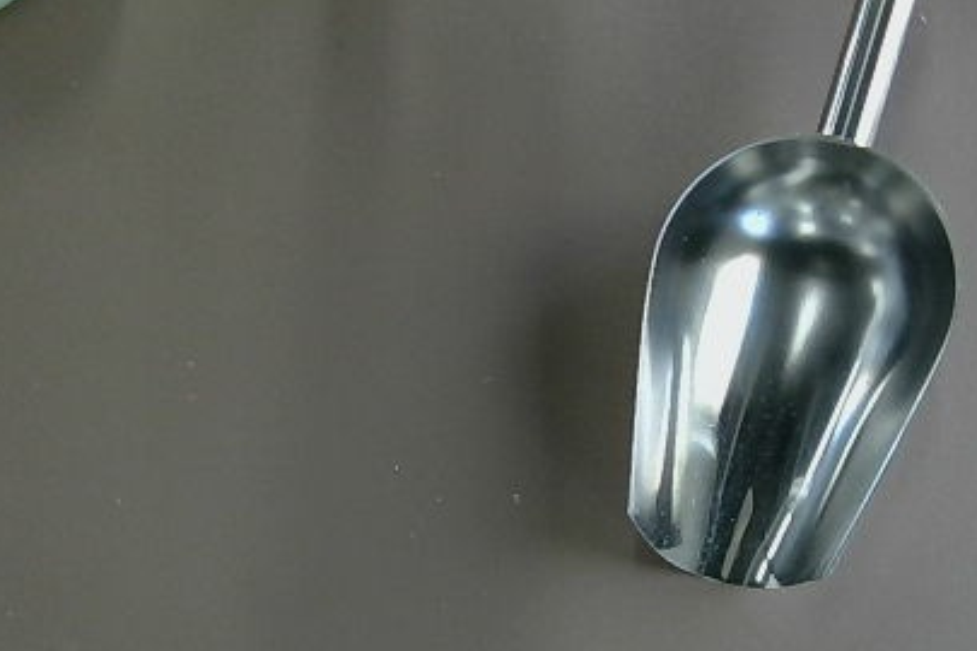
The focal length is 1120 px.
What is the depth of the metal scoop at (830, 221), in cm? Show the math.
Actual span ~ 8.5 cm
Edge pixels: (678, 200), (945, 238)
Apparent span = sqrt((945 - 678)**2 + (238 - 200)**2) = 270 px
Depth = focal length * actual span / apparent span = 1120 * 8.5 / 270 = 35.3 cm
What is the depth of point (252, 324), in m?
0.397
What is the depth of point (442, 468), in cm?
38.9
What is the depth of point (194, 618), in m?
0.386
